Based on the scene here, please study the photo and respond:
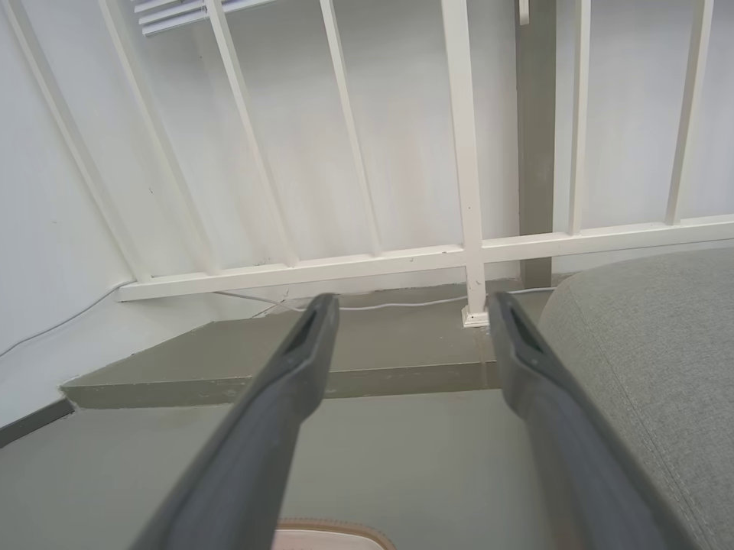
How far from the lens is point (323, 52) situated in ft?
2.729

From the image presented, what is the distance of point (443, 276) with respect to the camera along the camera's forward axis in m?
0.976

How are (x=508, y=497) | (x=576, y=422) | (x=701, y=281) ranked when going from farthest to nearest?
(x=508, y=497)
(x=701, y=281)
(x=576, y=422)

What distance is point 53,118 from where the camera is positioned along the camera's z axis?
0.762 metres

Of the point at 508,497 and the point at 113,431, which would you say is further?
the point at 113,431

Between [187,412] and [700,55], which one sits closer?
[700,55]

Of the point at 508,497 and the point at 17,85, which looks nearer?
the point at 508,497

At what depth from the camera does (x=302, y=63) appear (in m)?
0.851

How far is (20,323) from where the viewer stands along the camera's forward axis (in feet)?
2.719

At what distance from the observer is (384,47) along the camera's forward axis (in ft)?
2.661

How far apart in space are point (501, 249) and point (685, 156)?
346 mm

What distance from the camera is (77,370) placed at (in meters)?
0.917

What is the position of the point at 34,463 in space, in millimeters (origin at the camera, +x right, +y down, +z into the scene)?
(-691, 392, 800)

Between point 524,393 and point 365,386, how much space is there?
703 millimetres

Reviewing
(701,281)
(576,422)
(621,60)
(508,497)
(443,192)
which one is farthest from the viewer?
(443,192)

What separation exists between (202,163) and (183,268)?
0.878ft

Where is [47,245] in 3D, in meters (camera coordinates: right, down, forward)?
(-0.668, -0.062, 0.817)

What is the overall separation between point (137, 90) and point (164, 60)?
215 mm

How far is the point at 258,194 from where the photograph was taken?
1006mm

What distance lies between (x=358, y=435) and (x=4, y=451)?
808 mm

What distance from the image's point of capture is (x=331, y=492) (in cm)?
59.7

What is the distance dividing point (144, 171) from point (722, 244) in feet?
3.984

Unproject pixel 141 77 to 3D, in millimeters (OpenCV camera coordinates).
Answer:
(-408, -359, 698)
